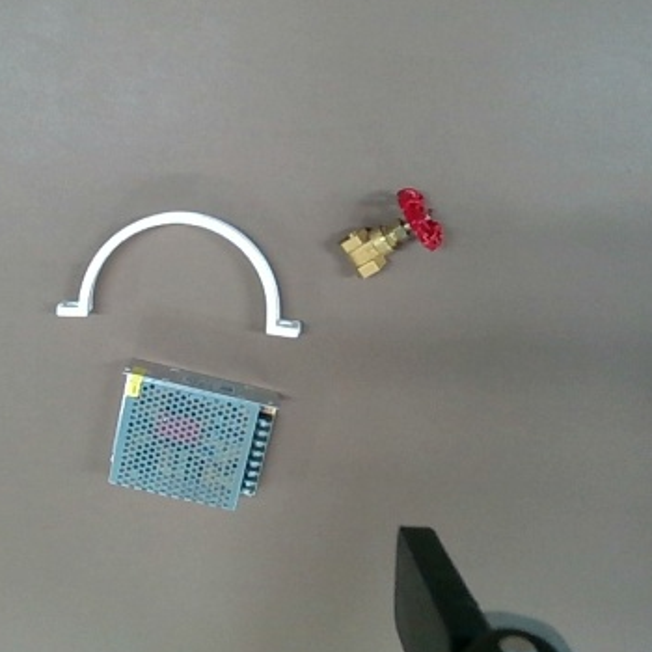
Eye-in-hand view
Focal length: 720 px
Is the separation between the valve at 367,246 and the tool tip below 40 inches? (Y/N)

Y

